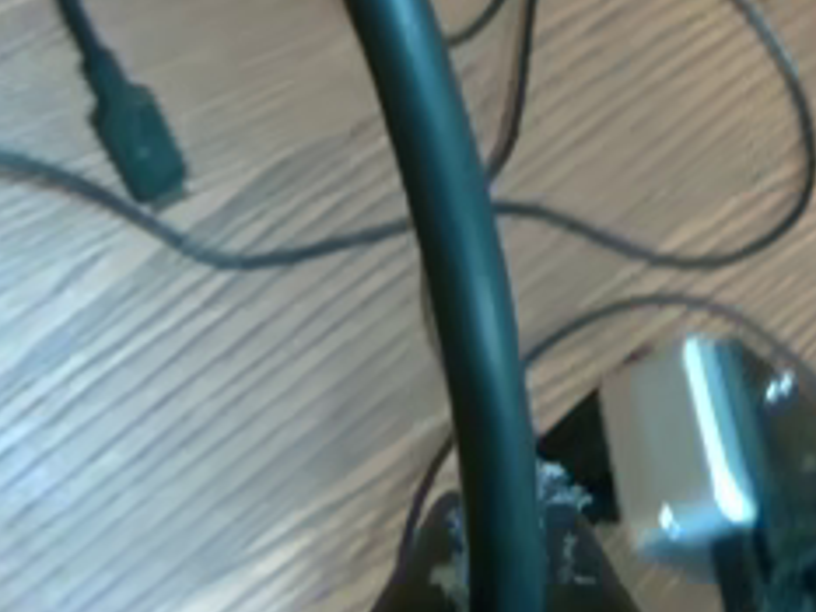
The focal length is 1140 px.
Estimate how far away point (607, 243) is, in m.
0.53
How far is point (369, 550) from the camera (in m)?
0.43
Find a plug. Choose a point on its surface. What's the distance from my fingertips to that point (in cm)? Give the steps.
Where the fingertips would meet: at (510, 554), depth ≈ 9.5 cm
Plug: at (124, 117), depth ≈ 44.2 cm
Ahead = object depth - fingertip depth = 44.2 - 9.5 = 34.7 cm
Right of the fingertips ≈ -15.4 cm
Down from the fingertips ≈ -4.7 cm
Straight-line distance = √(ahead² + right² + down²) = √(34.7² + (-15.4)² + (-4.7)²) = 38.3 cm
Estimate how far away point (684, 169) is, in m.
0.57
